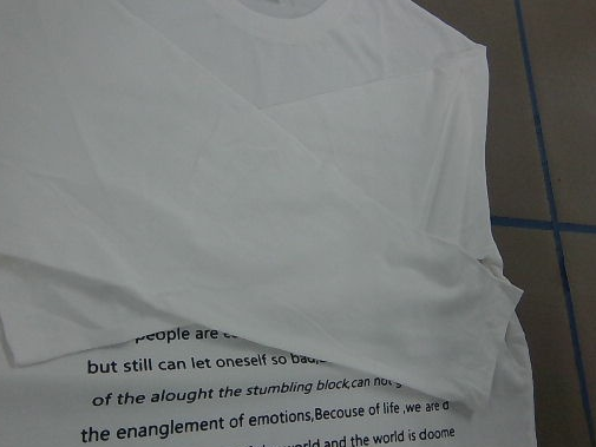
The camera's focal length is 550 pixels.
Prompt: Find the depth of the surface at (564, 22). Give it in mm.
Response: The camera is 742 mm from the surface at (564, 22).

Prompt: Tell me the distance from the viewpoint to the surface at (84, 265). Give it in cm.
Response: Its depth is about 37.1 cm.

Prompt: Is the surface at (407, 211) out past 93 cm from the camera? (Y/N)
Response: N.

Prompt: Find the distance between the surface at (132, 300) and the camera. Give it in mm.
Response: 381 mm from the camera.

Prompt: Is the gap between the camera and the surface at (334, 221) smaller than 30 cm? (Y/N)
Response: N.

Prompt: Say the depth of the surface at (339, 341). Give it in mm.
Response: The depth is 453 mm.

